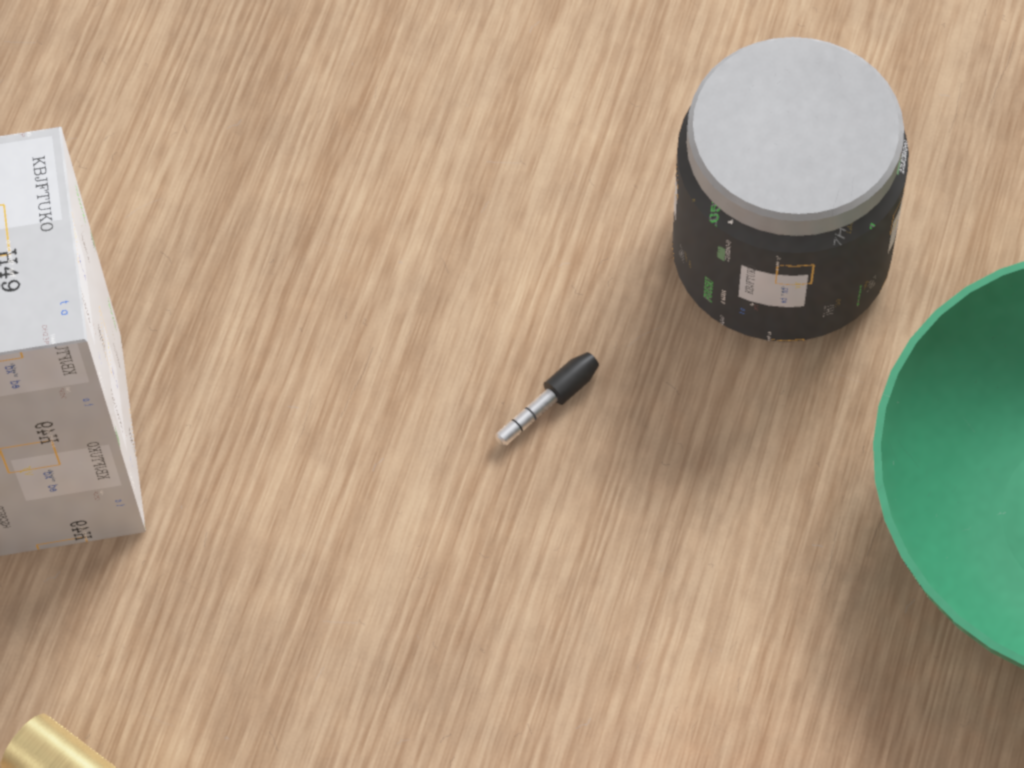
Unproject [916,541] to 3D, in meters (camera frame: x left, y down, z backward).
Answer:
(-0.154, 0.060, -1.166)

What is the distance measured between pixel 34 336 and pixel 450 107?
0.940 feet

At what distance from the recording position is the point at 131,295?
1255mm

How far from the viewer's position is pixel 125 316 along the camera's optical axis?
1251mm

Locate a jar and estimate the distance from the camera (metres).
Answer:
(788,189), 1.158 metres

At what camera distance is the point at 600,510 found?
1.207m

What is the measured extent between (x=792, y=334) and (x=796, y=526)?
0.262 feet

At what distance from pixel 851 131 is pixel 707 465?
146 millimetres

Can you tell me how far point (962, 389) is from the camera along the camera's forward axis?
120.4 cm

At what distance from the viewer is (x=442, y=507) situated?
1209 mm

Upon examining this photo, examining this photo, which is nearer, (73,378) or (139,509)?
(73,378)

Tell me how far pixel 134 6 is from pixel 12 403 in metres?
0.283

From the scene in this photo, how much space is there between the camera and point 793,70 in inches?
46.55

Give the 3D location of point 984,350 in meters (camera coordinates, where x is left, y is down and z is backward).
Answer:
(-0.185, -0.013, -1.205)

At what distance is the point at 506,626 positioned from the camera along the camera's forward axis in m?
1.185

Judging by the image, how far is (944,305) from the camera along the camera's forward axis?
118.3 centimetres

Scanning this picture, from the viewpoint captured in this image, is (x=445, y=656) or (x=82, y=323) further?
(x=445, y=656)

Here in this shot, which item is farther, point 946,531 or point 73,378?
point 946,531
